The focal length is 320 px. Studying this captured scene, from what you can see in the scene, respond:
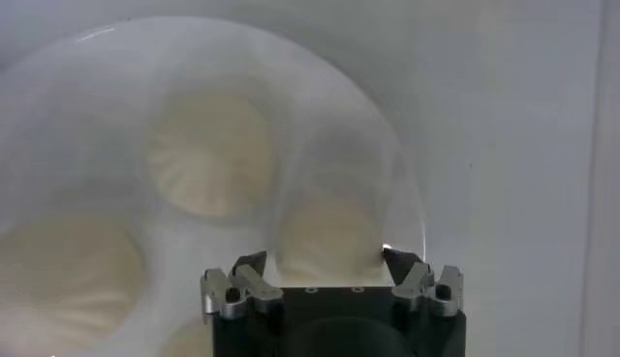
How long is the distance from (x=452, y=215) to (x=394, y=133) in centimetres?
8.9

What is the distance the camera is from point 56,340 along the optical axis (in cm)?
17.7

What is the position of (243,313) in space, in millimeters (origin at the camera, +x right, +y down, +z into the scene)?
(-31, 58, 143)

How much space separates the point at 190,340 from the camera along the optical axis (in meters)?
0.22

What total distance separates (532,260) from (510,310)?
5.2cm

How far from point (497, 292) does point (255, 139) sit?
256mm

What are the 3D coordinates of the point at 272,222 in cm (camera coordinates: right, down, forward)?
(-2.9, 2.7, 23.0)

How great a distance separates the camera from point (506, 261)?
29.2 cm

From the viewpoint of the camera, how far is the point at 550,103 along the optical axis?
299mm

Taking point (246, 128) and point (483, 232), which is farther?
point (483, 232)

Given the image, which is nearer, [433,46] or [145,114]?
[145,114]

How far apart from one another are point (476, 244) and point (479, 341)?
8.9 centimetres

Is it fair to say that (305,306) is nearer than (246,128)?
Yes

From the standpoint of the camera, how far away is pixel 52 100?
18.5 centimetres

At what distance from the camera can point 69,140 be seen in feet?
0.63

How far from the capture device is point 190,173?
0.702 ft

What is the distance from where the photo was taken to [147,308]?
0.692 feet
